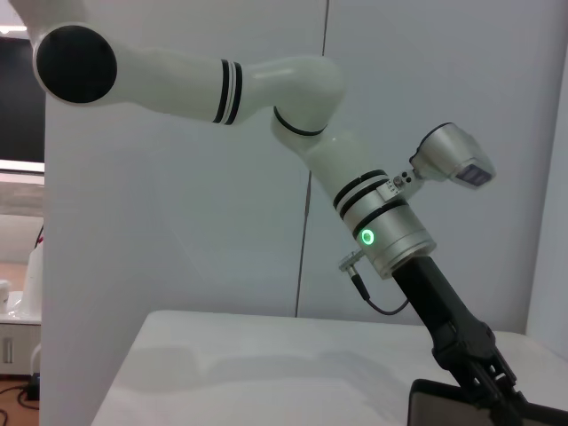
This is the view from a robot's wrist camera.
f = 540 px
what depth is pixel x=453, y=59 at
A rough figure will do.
80 centimeters

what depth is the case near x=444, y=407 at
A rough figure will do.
46 centimeters

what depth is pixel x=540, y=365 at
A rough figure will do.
74 centimeters

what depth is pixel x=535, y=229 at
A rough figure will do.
85 centimeters

